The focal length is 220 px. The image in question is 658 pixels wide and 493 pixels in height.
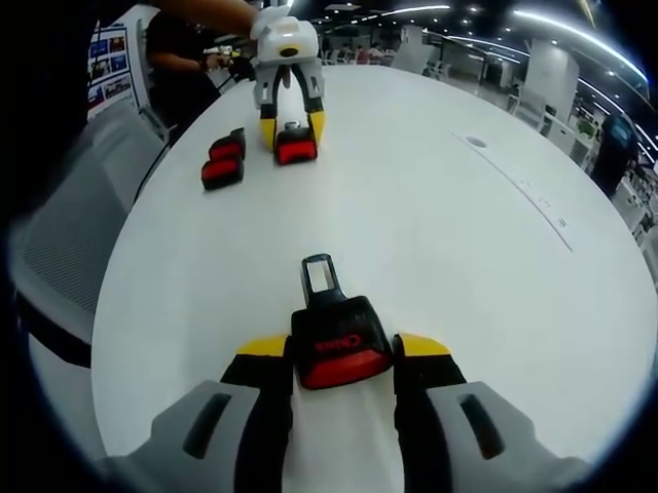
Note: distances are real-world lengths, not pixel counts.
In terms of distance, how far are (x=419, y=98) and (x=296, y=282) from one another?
24.44 inches

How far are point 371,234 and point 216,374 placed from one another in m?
0.165

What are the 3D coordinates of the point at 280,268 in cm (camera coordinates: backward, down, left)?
(-16.5, 2.0, 4.3)

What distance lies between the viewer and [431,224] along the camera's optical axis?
19.4 centimetres

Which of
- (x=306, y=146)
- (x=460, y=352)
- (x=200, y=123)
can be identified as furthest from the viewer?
(x=200, y=123)

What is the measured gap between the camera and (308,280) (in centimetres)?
14.5

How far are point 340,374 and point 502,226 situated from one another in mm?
226

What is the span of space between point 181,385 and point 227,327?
0.062 metres

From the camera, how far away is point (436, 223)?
19.5 centimetres

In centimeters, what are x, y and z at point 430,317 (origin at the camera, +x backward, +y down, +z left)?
(-13.7, 5.3, -6.7)

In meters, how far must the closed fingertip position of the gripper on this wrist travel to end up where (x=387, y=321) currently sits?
0.034

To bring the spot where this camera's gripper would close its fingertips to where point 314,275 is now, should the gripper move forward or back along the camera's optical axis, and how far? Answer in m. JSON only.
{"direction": "forward", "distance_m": 0.029}

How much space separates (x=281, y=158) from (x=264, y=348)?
0.217m

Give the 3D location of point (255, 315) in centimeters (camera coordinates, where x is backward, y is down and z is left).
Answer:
(-14.0, 5.1, 5.6)

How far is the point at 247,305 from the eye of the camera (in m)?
0.144

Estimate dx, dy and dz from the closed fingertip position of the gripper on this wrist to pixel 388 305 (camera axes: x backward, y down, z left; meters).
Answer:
(-0.020, -0.018, -0.033)

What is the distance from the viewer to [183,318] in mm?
133

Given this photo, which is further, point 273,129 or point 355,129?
point 355,129

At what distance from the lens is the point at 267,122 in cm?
24.6

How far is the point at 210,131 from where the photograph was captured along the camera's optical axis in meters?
0.398

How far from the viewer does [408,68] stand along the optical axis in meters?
1.002

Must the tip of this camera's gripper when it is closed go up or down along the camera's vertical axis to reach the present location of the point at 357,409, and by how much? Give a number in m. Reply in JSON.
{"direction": "down", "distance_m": 0.037}

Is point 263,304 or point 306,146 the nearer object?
point 263,304

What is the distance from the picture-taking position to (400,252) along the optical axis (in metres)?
0.174

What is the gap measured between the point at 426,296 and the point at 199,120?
0.725 m

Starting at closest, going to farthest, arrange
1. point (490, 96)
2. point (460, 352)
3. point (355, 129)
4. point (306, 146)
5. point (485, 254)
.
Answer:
1. point (460, 352)
2. point (485, 254)
3. point (306, 146)
4. point (355, 129)
5. point (490, 96)

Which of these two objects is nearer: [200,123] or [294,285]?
[294,285]
